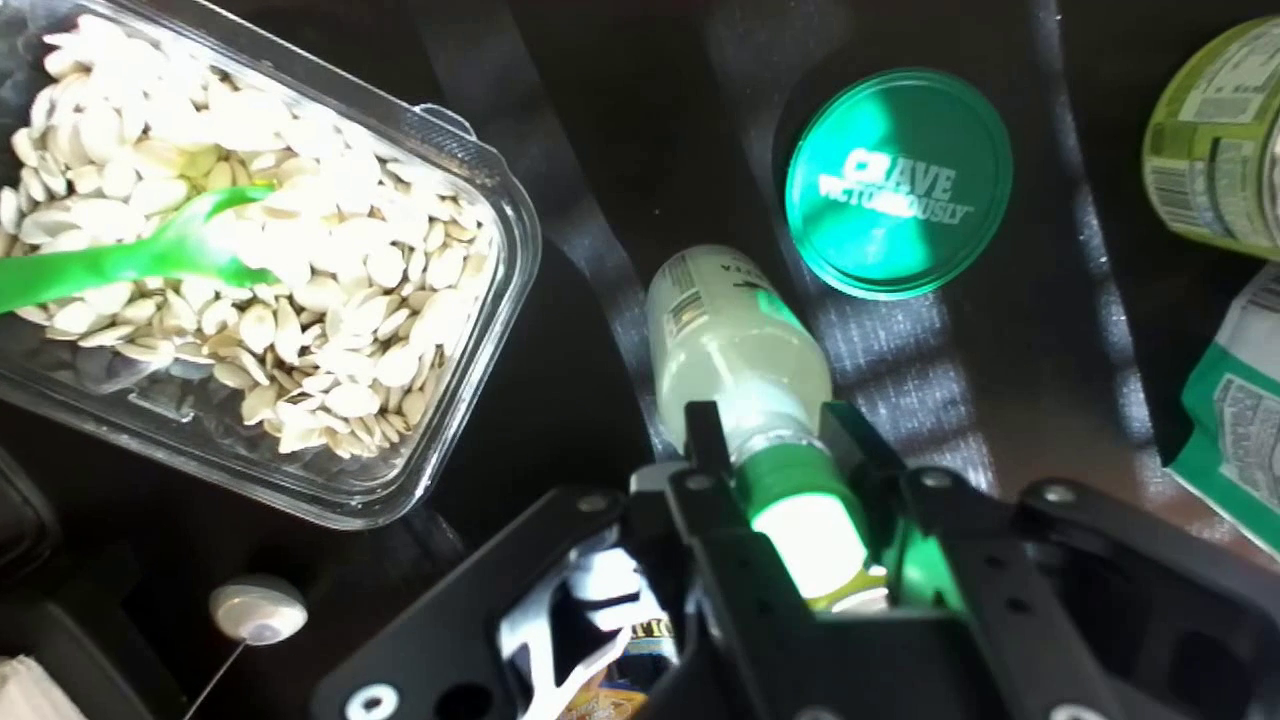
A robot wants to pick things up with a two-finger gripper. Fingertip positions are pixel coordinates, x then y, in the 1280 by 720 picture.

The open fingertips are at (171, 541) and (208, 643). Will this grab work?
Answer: No

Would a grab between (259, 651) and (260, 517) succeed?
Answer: Yes

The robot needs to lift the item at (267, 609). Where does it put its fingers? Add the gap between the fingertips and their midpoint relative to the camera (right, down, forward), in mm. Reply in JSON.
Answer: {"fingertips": [[211, 556], [331, 618]], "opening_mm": 61, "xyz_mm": [-176, 106, 347]}

